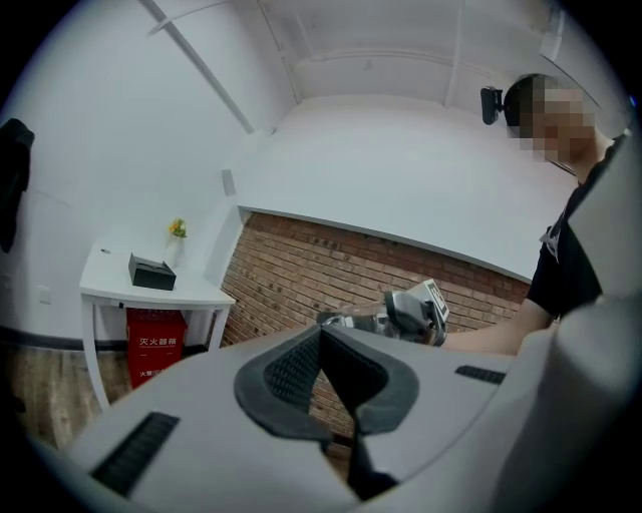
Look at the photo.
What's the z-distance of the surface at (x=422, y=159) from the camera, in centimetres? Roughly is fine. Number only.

82

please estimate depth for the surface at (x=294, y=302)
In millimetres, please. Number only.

964

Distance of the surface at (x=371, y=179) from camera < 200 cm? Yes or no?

Yes.

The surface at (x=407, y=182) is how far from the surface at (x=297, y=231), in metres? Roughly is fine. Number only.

0.82

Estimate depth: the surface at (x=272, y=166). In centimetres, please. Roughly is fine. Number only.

114

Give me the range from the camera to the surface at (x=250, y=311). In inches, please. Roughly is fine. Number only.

41

